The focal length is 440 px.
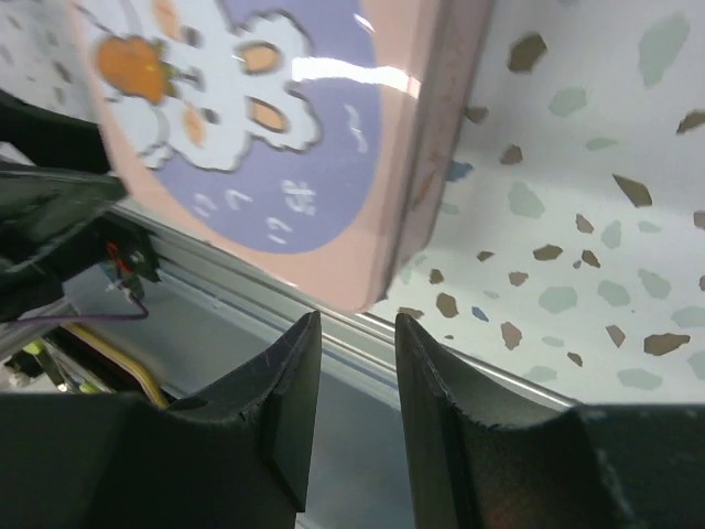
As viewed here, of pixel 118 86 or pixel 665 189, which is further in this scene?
pixel 118 86

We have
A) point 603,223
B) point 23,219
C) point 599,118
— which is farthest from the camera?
point 23,219

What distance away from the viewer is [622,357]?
218 mm

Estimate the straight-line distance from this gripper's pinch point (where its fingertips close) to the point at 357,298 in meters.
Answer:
0.060

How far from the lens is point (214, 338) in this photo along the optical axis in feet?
1.594

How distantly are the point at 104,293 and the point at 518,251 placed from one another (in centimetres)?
59.7

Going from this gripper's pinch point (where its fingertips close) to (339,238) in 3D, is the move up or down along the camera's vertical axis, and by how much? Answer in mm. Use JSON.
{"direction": "up", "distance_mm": 32}

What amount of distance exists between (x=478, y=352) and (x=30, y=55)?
0.449m

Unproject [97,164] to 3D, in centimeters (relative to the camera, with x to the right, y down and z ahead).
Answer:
(-19.1, -7.7, 31.1)

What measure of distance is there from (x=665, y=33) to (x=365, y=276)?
0.459 feet

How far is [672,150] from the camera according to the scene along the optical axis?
159 millimetres

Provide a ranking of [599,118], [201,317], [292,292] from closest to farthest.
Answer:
[599,118], [292,292], [201,317]

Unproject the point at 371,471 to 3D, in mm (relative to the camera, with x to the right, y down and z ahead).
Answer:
(11, 205, 444)

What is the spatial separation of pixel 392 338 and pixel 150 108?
0.208 metres

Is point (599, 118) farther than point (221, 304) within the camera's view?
No

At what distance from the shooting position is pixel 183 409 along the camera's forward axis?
0.230 feet

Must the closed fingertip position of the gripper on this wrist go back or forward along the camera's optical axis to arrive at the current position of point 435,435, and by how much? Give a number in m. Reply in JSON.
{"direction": "back", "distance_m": 0.080}

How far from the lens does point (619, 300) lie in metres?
0.203

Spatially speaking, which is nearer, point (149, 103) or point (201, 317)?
point (149, 103)

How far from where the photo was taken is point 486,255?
0.230 metres

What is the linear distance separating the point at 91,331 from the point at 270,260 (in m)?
0.704

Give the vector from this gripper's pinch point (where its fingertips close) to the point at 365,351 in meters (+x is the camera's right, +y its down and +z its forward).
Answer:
(0.004, 0.045, 0.192)

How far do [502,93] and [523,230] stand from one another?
0.066 m

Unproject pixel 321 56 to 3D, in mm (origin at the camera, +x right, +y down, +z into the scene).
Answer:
(-14, -74, 149)

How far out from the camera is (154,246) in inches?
17.66

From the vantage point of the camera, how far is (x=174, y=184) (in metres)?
0.240

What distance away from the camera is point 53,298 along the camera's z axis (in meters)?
0.441
